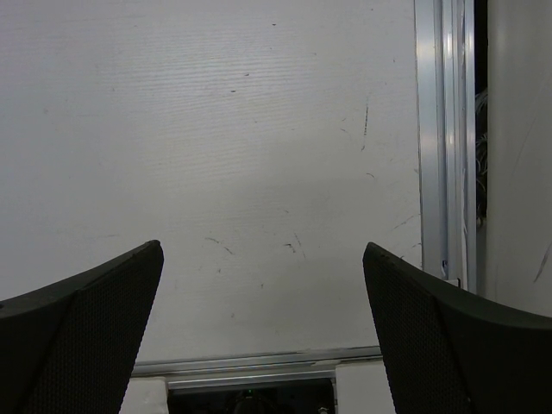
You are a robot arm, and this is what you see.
In this image, the depth of the spot at pixel (216, 74) is roughly 0.35m.
The scene depth at the spot at pixel (92, 178) is 0.37m.
Comparing the spot at pixel (215, 241) with the spot at pixel (34, 328), the object at greater depth is the spot at pixel (215, 241).
